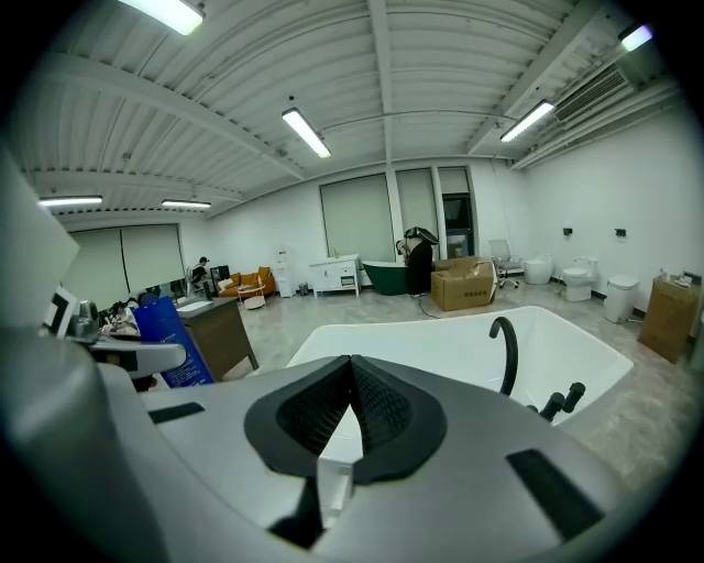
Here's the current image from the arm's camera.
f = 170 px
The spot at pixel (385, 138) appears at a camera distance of 7.2 feet.
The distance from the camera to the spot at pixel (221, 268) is 13.7 feet.
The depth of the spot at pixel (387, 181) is 10.7 feet.
